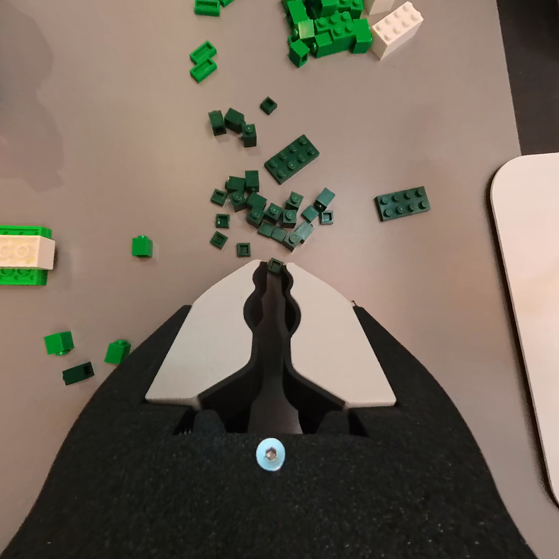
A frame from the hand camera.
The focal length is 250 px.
Which object lies further away from the lens, point column 205, row 481 or point column 352, row 375? point column 352, row 375
Can you tell me which is farther away, point column 364, row 311 or point column 208, row 541? point column 364, row 311
From the camera, how far is point column 509, row 118? 17.4 centimeters
Looking at this photo, is point column 328, row 50 or point column 122, row 325 farther from where the picture was taken? point column 328, row 50
Between point column 208, row 541 and point column 364, row 311, what's the distance? 7.6 centimeters
